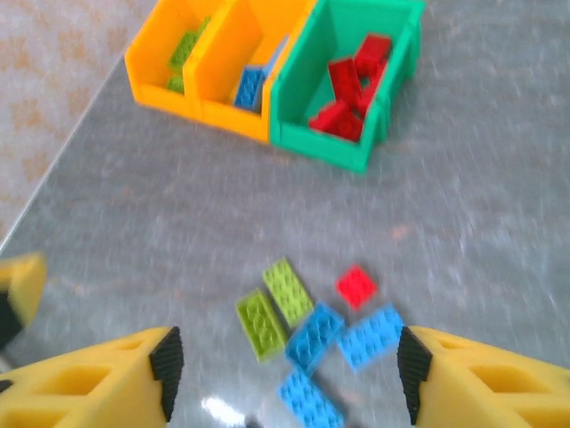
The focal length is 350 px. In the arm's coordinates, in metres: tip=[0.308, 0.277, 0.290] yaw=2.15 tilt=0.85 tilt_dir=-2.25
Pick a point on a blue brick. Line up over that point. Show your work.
Blue brick: at (375, 334)
Spot straight below the gripper: (379, 338)
Gap right in the image ≈ -0.004 m
Gap up in the image ≈ 0.004 m
Image right, in the arm's axes = (cos(yaw), sin(yaw)) = (cos(2.15), sin(2.15)) = (-0.547, 0.837)
Image up, in the arm's axes = (-sin(yaw), cos(yaw)) = (-0.837, -0.547)
Move = gap right × image right + gap up × image up = -0.004 × (-0.547, 0.837) + 0.004 × (-0.837, -0.547) = (-0.001, -0.006) m
New position = tip + move = (0.308, 0.277) + (-0.001, -0.006) = (0.307, 0.271) m
Length of the move = √((-0.001)² + (-0.006)²) = 0.006 m
Lined up to begin with (within 0.02 m)? 0.006 < 0.02, so yes
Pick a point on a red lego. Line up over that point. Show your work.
Red lego: at (354, 285)
Spot straight below the gripper: (379, 338)
Gap right in the image ≈ -0.020 m
Gap up in the image ≈ 0.050 m
Image right, in the arm's axes = (cos(yaw), sin(yaw)) = (cos(2.15), sin(2.15)) = (-0.547, 0.837)
Image up, in the arm's axes = (-sin(yaw), cos(yaw)) = (-0.837, -0.547)
Move = gap right × image right + gap up × image up = -0.020 × (-0.547, 0.837) + 0.050 × (-0.837, -0.547) = (-0.031, -0.044) m
New position = tip + move = (0.308, 0.277) + (-0.031, -0.044) = (0.277, 0.233) m
Length of the move = √((-0.031)² + (-0.044)²) = 0.054 m
Lined up to begin with (within 0.02 m)? 0.054 ≥ 0.02, so no
